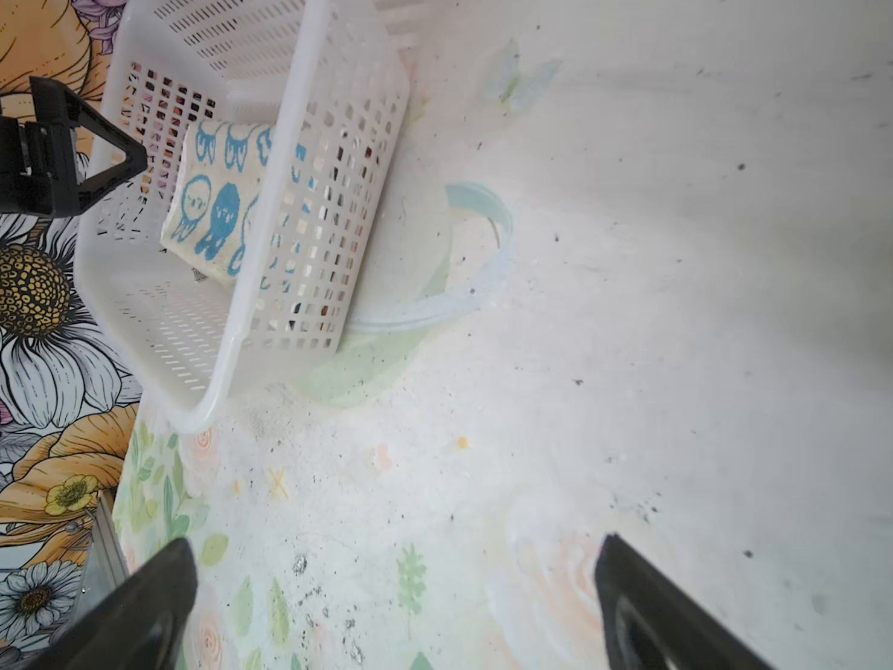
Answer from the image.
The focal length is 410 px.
jaws right of the towel located at (226, 150)? True or false?
true

Down or up in the picture: which way must the towel located at (226, 150) go to end up at the white perforated plastic basket located at (250, 37)?
up

Which way do you shift the gripper sideways to narrow the gap between it and the white perforated plastic basket located at (250, 37)?
left

